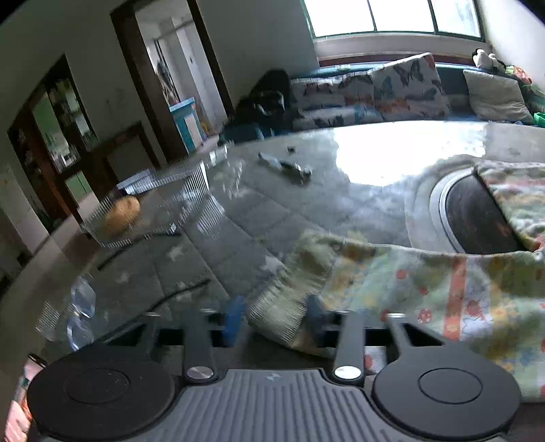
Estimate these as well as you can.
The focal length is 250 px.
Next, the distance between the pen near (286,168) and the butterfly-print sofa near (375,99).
approx. 154.2 cm

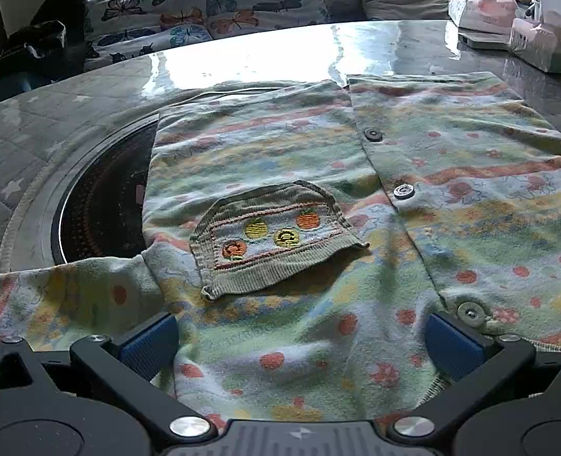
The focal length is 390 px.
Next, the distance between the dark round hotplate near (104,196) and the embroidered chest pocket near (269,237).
approx. 13.1 cm

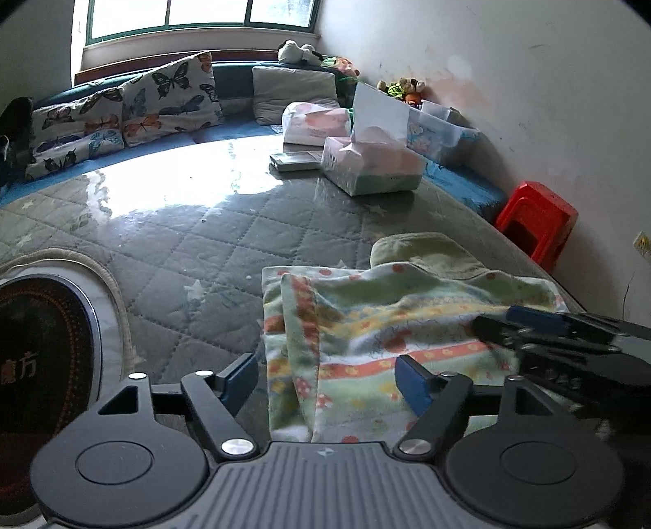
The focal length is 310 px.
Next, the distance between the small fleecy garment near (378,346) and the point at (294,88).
approx. 195.7 cm

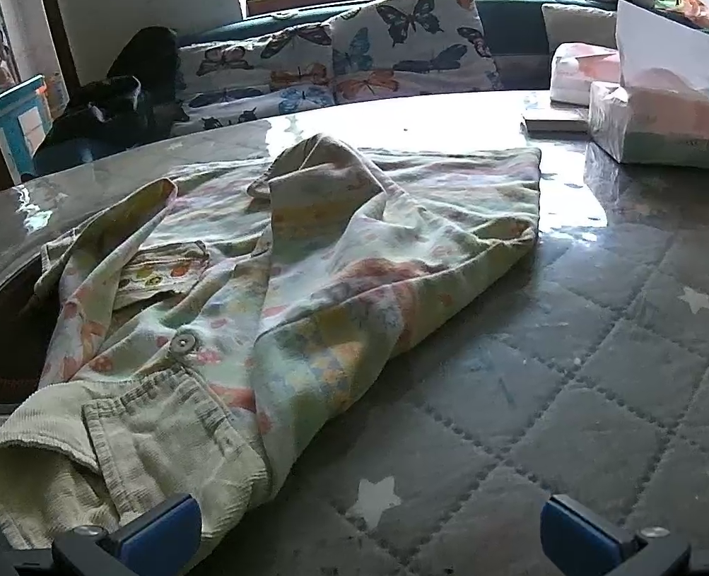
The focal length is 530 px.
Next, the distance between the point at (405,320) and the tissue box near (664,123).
approx. 31.1 cm

